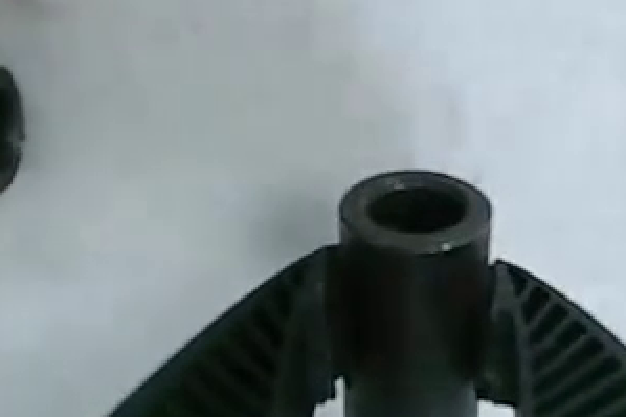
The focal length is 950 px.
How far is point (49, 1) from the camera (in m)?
0.138
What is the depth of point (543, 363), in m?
0.109
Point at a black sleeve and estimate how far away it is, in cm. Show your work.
Pixel: (413, 350)
Opposite edges: (332, 310), (488, 328)
Size in the image = sqrt((488 - 332)**2 + (328 - 310)**2) = 157 px
True size ~ 2.1 cm
Depth = focal length * true size / size in the image = 950 * 2.1 / 157 = 12.7 cm
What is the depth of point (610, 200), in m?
0.146
